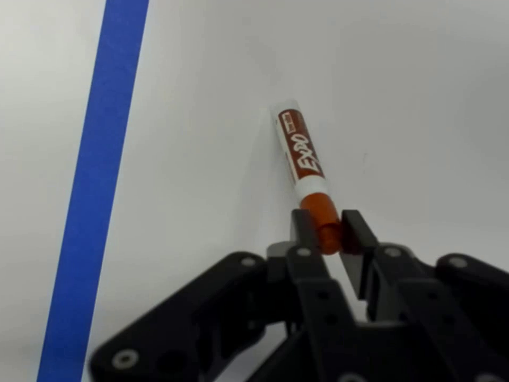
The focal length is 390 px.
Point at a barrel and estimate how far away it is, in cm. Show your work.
Position in the image: (303, 143)
Opposite edges: (295, 186), (324, 176)
Apparent span = sqrt((324 - 295)**2 + (186 - 176)**2) = 31 px
Physical span ~ 1.6 cm
Depth = focal length * physical span / apparent span = 390 * 1.6 / 31 = 20.1 cm
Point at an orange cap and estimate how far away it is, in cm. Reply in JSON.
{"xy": [319, 207], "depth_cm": 17.5}
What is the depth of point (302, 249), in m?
0.13
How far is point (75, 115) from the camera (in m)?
0.23
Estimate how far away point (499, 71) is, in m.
0.30
